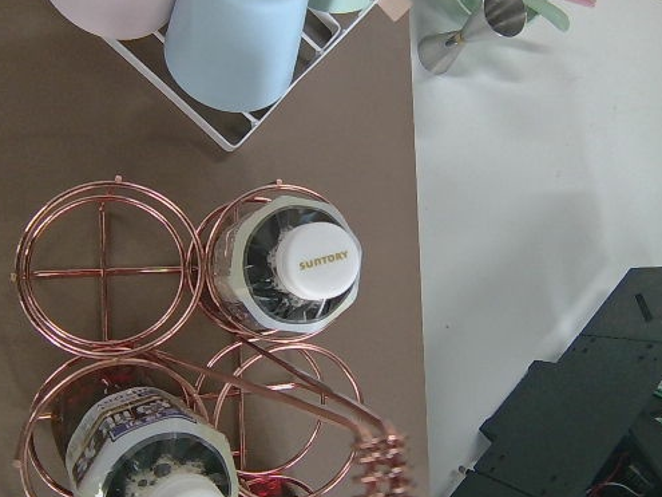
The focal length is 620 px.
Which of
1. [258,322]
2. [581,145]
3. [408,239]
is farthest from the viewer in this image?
[581,145]

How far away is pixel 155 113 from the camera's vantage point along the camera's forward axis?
43.2 centimetres

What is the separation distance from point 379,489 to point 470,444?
45.2 cm

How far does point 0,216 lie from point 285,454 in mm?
249

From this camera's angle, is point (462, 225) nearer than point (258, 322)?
No

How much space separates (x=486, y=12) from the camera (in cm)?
54.8

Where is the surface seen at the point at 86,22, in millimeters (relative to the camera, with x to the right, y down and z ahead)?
(-129, -120, 333)

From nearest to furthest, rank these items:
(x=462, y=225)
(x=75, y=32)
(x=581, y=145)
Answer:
(x=75, y=32), (x=462, y=225), (x=581, y=145)

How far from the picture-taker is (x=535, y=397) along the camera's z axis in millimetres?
612

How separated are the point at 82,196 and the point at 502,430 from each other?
0.436 m

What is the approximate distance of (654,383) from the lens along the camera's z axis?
521 millimetres

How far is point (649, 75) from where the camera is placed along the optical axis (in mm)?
760

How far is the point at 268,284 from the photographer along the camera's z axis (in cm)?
26.7

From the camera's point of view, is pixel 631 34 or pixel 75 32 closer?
pixel 75 32

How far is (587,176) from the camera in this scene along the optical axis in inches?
28.00

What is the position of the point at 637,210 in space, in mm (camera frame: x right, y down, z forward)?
(369, -45, 737)

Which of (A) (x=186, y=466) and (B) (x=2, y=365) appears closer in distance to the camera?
(A) (x=186, y=466)

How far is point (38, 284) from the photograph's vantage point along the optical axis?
399 millimetres

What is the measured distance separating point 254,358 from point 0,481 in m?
0.169

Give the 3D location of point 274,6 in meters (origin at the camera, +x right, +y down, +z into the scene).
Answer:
(-0.027, -0.116, 0.297)

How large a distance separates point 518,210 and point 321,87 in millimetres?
295

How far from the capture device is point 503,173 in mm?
666

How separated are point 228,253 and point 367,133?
0.237 meters
